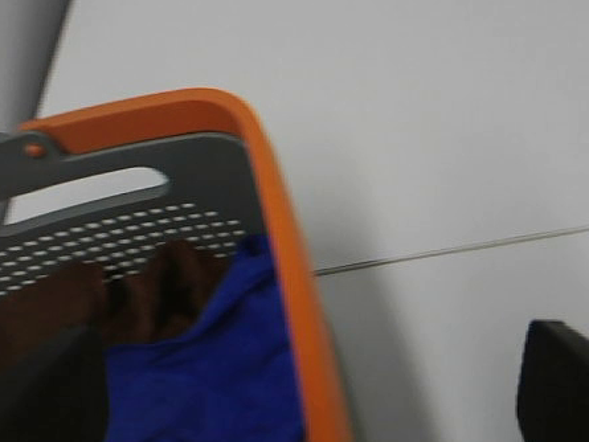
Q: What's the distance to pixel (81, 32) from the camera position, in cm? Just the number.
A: 79.0
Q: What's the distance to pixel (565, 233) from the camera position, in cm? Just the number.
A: 45.2
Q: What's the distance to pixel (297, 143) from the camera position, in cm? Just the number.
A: 57.5
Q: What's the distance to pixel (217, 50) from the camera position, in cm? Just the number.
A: 69.4
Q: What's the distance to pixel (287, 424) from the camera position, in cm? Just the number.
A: 35.2
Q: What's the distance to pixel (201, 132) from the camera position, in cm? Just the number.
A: 34.8
